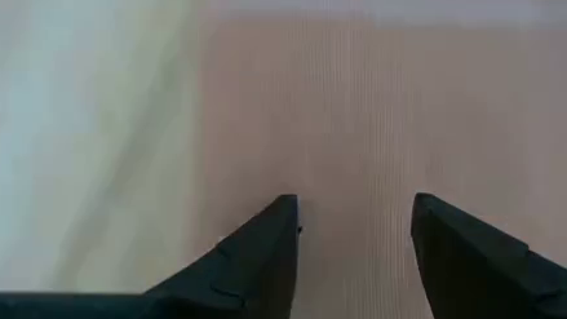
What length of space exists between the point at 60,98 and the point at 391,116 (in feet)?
0.401

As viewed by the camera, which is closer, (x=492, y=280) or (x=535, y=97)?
(x=492, y=280)

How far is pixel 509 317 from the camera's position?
0.060 m

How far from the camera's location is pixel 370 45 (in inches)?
5.46

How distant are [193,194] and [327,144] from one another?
46mm

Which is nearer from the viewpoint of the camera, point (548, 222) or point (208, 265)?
point (208, 265)

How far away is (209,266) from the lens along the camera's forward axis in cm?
6.9

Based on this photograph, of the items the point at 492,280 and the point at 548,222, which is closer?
the point at 492,280

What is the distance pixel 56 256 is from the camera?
0.479 feet

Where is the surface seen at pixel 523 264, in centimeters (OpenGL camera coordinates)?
(3.9, -1.7, -6.6)

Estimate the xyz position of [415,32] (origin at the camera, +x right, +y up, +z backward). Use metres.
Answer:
(0.045, 0.043, -0.137)

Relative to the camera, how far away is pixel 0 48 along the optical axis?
0.550ft

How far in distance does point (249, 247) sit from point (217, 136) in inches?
2.73

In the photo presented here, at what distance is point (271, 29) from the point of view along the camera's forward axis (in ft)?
0.471

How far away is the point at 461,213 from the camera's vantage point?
0.089 m

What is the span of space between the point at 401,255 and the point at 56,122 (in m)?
0.131

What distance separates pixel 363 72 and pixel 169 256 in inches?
3.41

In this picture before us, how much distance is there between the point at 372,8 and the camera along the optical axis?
141mm

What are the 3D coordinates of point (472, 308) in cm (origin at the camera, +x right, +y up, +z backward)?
(3.3, -2.6, -7.1)

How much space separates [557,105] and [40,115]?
18.1 centimetres

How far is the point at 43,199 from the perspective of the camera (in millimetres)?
151
